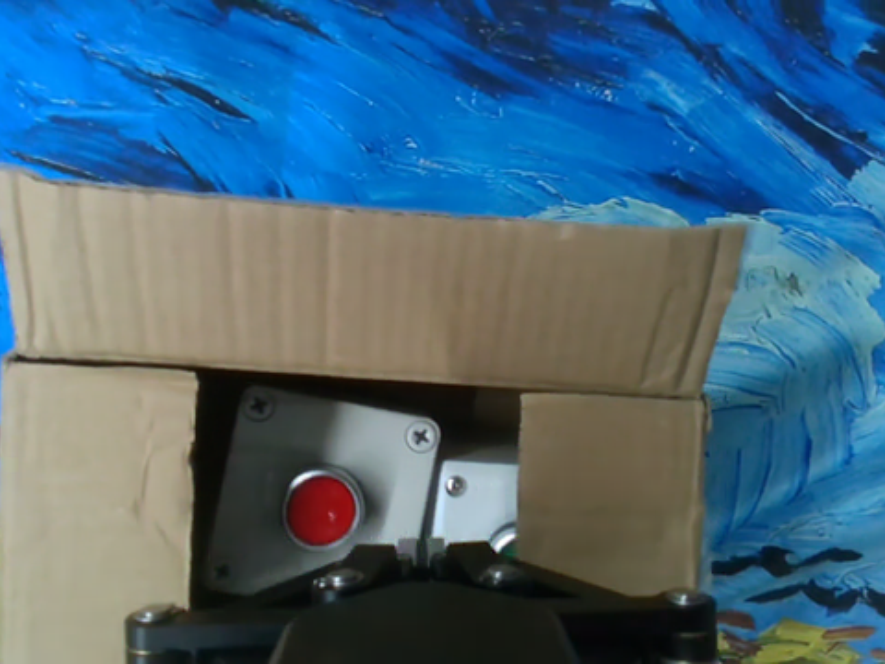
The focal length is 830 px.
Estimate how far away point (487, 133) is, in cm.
39.2
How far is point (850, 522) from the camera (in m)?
0.391
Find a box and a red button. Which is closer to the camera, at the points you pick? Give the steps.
Box: pixel (176, 286), depth: about 23.0 cm
Red button: pixel (323, 506), depth: about 28.8 cm
Comparison: 23.0 < 28.8
Closer to the camera: box
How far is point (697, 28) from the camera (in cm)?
39.7
